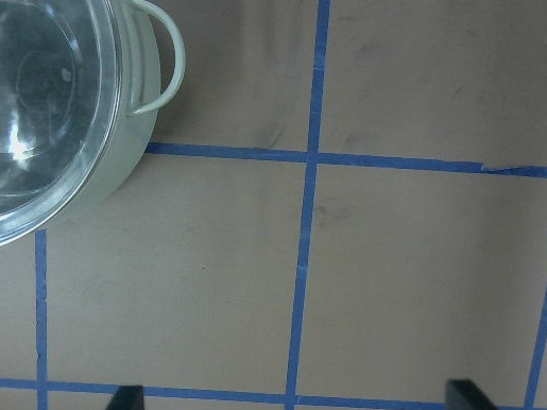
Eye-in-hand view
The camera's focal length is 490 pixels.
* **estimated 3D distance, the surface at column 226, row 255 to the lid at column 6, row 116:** 0.218m.
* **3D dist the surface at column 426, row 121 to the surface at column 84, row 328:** 0.372m.
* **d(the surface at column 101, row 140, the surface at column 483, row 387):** 0.424m.
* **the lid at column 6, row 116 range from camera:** 0.384m.
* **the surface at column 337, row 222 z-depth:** 0.453m.
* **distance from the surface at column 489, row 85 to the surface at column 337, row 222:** 0.178m.
